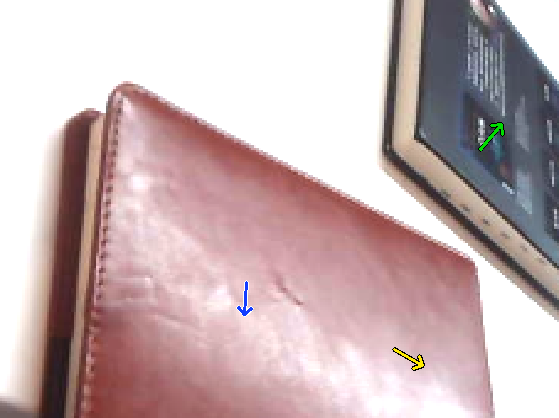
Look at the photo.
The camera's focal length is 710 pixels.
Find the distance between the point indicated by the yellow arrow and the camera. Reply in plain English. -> I'd estimate 29cm.
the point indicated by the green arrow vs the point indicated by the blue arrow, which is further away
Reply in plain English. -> Farther: the point indicated by the green arrow
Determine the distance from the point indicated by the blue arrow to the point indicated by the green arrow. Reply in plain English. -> It comes to 27cm.
